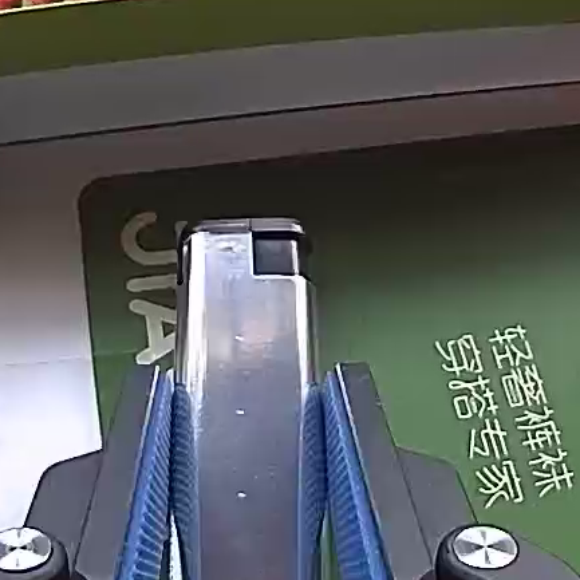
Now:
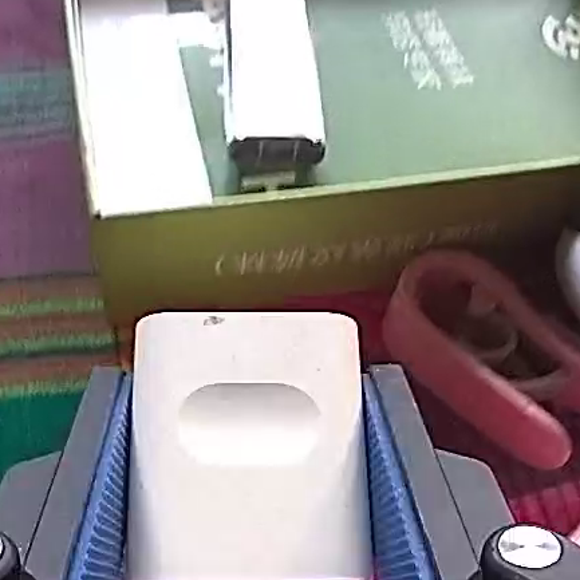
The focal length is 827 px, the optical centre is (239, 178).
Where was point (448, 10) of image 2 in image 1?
[535, 322]
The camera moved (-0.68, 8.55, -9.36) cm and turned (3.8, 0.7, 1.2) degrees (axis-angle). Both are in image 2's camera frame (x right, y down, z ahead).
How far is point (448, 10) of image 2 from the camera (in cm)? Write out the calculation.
In image 1: (535, 322)
Lens distortion: too large to triangulate
Depth ~ 23.8 cm
